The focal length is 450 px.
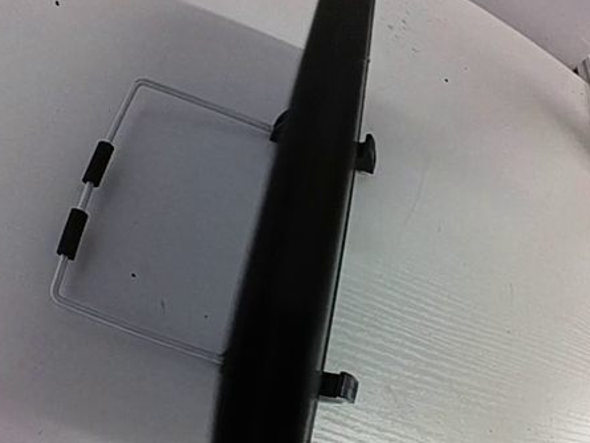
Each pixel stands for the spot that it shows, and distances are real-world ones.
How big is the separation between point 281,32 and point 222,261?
0.695ft

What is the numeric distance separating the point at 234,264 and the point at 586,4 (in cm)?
57.0

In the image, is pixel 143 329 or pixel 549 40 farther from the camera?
pixel 549 40

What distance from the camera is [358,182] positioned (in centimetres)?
31.2

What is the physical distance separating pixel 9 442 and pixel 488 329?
30.6cm

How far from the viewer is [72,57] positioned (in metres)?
0.290

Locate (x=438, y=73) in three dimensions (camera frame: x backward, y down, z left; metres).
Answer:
(-0.400, -0.141, -0.136)

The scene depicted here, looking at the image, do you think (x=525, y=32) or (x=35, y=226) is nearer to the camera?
(x=35, y=226)

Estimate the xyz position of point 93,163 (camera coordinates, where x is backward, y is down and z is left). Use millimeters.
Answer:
(-253, -36, 121)

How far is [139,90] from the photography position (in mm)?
293

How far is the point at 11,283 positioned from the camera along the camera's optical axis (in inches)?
8.44

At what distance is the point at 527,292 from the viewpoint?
318 millimetres

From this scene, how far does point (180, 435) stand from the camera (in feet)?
0.685

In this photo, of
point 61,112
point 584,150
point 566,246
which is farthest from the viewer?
point 584,150

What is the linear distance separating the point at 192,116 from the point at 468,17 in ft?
1.214

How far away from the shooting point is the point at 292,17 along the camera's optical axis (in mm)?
373

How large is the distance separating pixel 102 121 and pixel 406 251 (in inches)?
8.68

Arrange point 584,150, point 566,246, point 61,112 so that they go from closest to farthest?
point 61,112 < point 566,246 < point 584,150

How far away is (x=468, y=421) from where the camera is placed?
25.7cm

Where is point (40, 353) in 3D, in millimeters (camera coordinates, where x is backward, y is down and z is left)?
(-204, 68, 134)

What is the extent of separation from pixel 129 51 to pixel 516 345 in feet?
1.175

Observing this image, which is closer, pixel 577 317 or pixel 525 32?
pixel 577 317

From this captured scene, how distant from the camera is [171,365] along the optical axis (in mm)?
224
